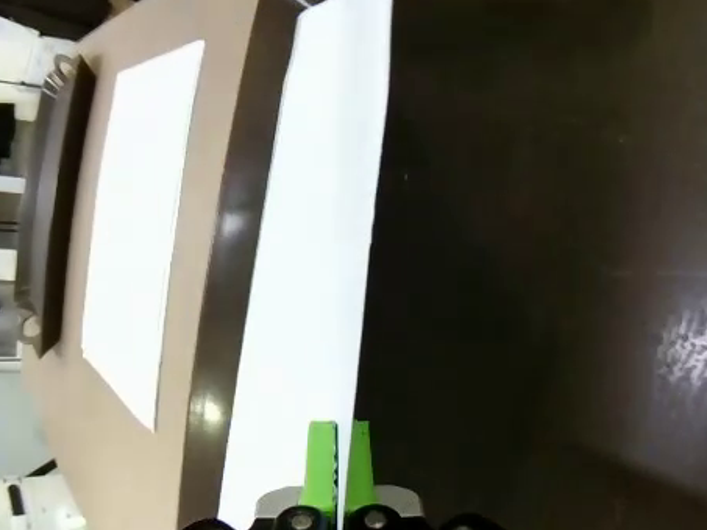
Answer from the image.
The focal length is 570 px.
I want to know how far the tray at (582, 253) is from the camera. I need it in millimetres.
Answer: 156 millimetres.
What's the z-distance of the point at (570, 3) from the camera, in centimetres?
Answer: 16.1 centimetres, roughly.
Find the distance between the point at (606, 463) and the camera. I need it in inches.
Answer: It's about 5.6 inches away.
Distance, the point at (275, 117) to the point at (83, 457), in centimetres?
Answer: 48.7 centimetres or so.
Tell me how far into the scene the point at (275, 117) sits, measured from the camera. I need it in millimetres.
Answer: The camera is 271 millimetres from the point at (275, 117).
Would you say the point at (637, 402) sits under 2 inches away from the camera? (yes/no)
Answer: No
